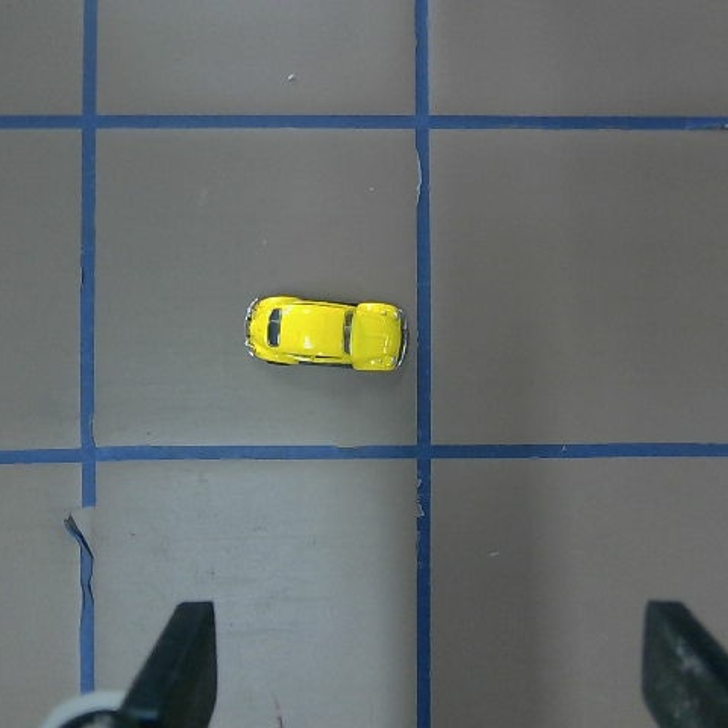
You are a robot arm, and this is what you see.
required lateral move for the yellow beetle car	Left
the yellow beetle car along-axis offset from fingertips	12.7 inches
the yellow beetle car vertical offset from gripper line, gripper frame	Up: 1.9 inches
